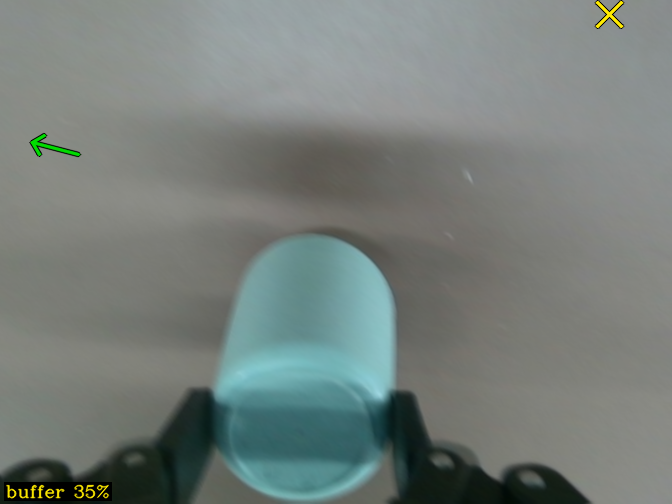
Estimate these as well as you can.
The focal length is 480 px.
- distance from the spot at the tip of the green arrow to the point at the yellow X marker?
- Roughly 0.281 m
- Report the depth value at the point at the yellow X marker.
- Roughly 0.212 m
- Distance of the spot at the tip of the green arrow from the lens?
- Roughly 0.234 m
